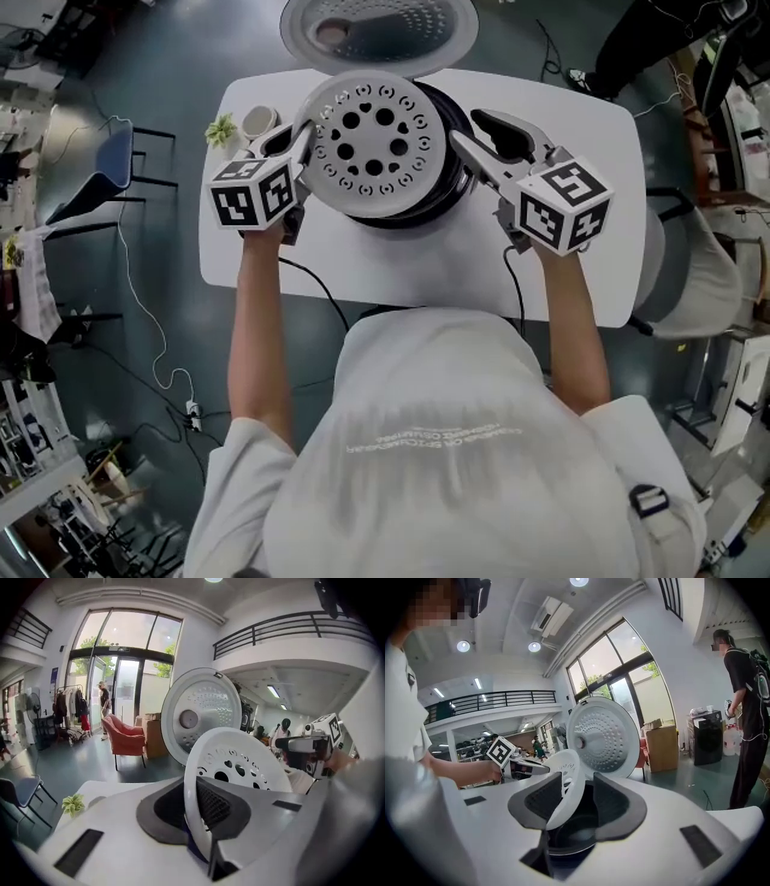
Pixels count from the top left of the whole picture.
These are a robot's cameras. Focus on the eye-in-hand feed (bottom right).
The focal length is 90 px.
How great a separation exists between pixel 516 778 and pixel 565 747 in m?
4.215

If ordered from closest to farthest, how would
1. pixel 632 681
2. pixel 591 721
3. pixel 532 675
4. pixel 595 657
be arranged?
pixel 591 721 → pixel 632 681 → pixel 595 657 → pixel 532 675

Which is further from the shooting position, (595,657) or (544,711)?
(544,711)

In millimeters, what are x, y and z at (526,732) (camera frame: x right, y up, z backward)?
(-3657, -252, -5882)

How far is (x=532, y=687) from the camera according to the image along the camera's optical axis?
4.016m

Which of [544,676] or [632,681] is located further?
[544,676]

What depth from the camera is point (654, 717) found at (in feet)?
7.025

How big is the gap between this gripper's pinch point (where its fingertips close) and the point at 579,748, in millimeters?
221

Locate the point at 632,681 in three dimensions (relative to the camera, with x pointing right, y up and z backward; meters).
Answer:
(1.687, 1.454, -2.376)

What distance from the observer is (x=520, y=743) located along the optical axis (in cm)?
552.6

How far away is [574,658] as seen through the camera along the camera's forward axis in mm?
3625

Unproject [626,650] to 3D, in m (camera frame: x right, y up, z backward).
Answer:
(1.538, 2.494, -2.173)

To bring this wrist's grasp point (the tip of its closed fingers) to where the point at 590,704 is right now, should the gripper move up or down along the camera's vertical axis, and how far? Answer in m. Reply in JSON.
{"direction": "up", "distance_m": 0.125}

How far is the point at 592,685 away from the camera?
3343mm

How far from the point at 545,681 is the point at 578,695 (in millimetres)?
2139

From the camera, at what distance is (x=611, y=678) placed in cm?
275.1

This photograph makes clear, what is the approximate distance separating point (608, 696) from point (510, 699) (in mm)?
4028

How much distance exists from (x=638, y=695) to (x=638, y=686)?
0.921 feet

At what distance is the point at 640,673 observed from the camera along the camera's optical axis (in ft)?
7.032

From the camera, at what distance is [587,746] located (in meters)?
0.303

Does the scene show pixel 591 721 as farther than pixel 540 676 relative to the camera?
No

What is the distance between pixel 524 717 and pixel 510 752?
484.0cm

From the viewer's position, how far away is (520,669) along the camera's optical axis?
3.646 m

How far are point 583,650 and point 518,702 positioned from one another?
369.3cm

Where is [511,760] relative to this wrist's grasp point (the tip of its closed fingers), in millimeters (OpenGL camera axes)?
(-182, -38, -110)

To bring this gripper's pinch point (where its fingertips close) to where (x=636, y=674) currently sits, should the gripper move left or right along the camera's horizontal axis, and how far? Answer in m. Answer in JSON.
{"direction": "right", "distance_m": 1.774}

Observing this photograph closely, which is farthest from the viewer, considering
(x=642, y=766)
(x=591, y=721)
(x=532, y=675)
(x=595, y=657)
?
(x=532, y=675)
